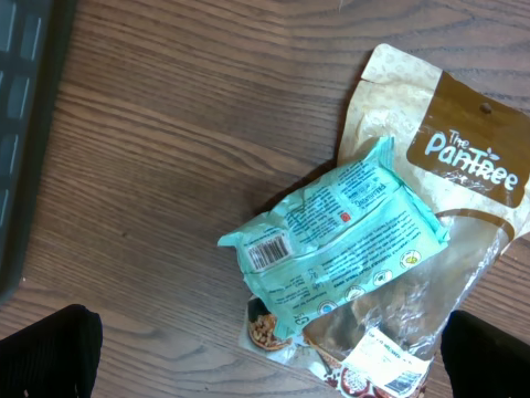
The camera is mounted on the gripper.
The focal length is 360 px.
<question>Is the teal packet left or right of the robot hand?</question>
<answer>right</answer>
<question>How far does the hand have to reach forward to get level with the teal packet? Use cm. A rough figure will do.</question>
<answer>11</answer>
